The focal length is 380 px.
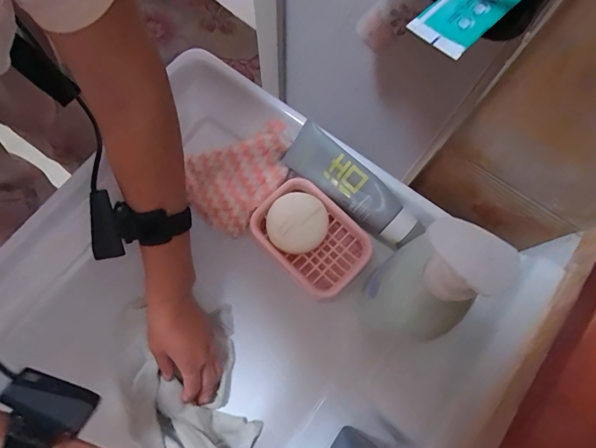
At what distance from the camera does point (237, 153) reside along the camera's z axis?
16.92 inches

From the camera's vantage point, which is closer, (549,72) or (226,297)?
(549,72)

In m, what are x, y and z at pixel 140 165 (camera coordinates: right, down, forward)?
(-0.150, -0.055, 0.361)

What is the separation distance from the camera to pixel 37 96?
48.7 cm

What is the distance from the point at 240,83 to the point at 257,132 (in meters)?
0.06

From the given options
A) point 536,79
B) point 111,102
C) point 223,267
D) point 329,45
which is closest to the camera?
point 111,102

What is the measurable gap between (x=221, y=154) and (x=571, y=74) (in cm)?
34.9

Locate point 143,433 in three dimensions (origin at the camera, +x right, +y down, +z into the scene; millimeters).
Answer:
(-181, 246, 445)

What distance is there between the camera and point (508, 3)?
0.851ft

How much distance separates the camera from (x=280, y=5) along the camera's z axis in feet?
2.24

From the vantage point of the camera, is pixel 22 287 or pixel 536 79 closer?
pixel 536 79

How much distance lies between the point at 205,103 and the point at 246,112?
5.1 centimetres

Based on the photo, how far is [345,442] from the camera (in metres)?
0.36

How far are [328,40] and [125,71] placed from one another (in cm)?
57.9

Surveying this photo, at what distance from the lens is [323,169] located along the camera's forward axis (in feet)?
1.36

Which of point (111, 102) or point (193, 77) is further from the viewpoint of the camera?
point (193, 77)

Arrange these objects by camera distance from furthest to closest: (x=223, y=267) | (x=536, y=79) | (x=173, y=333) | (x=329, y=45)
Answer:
(x=329, y=45), (x=223, y=267), (x=173, y=333), (x=536, y=79)

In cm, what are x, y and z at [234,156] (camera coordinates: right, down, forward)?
(-7.2, -7.7, 43.4)

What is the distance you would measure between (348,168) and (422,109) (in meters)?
0.30

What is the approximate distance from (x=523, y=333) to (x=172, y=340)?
0.35 meters

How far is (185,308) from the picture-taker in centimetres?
43.1

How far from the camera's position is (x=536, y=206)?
0.39m

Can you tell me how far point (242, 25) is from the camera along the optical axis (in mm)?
1356
